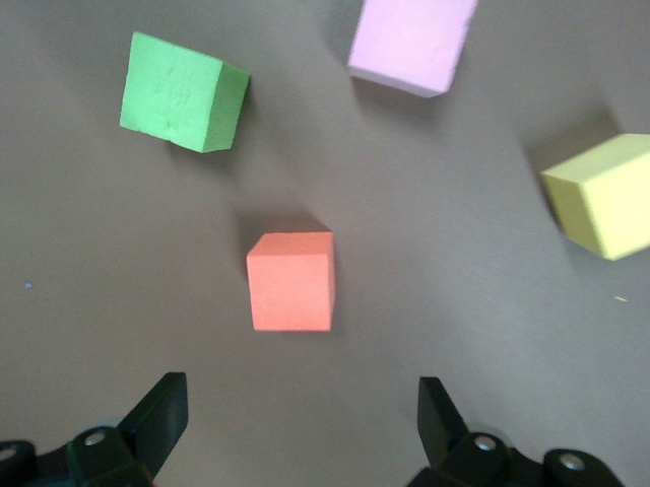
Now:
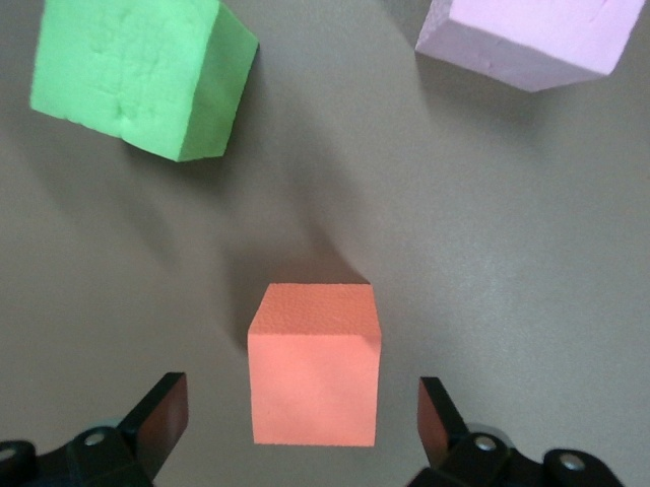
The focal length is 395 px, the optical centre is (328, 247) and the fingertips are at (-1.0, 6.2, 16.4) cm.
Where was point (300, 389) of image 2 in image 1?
[281, 291]
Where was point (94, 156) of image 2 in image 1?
[151, 152]
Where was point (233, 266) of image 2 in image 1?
[239, 222]
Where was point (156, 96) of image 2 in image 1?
[189, 115]
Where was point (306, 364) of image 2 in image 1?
[284, 275]
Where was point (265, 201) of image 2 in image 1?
[259, 177]
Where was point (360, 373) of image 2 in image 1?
[318, 280]
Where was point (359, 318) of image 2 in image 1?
[319, 248]
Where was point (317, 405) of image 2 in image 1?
[292, 303]
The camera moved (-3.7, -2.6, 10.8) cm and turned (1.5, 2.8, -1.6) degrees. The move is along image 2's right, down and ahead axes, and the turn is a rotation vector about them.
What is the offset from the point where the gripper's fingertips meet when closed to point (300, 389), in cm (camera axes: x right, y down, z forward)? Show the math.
In image 1: (281, 291)
Lens distortion: small
Corrected for the turn = (281, 291) rotated by (-1.5, -2.8, 1.6) degrees = (260, 300)
Parallax in y = 300 − 389 = -89 px
Pixels from centre = 300 − 247 = 53 px
Depth = (focal length × move down − pixels from centre × move ahead) ÷ parallax = (395 × (-2.6) − 53 × 10.8) ÷ (-89) = (-1027 − 572.4) ÷ (-89) = -1599.4 ÷ (-89) = 18.0 cm
Right of the camera = (x − centre x) × depth ÷ focal length = (300 − 328) × 18.0 ÷ 395 = -1.3 cm
Down from the camera = (y − centre y) × depth ÷ focal length = (389 − 247) × 18.0 ÷ 395 = 6.5 cm
Offset = (right, down, depth) − fingertips = (-1.3, 6.5, 18.0) − (-1.0, 6.2, 16.4) = (-0.3, 0.3, 1.6) cm
Would closing now pinch that exact spot? no
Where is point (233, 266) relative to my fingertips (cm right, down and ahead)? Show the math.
In image 1: (239, 222)
Lens distortion: small
Corrected for the turn = (239, 222) rotated by (-1.5, -2.8, 1.6) degrees = (219, 229)
Parallax in y = 229 − 266 = -37 px
Pixels from centre = 229 − 247 = -18 px
Depth = (focal length × move down − pixels from centre × move ahead) ÷ parallax = (395 × (-2.6) − (-18) × 10.8) ÷ (-37) = (-1027 − (-194.4)) ÷ (-37) = -832.6 ÷ (-37) = 22.5 cm
Right of the camera = (x − centre x) × depth ÷ focal length = (233 − 328) × 22.5 ÷ 395 = -5.4 cm
Down from the camera = (y − centre y) × depth ÷ focal length = (266 − 247) × 22.5 ÷ 395 = 1.1 cm
Offset = (right, down, depth) − fingertips = (-5.4, 1.1, 22.5) − (-1.0, 6.2, 16.4) = (-4.4, -5.1, 6.1) cm
Would closing now pinch that exact spot? no
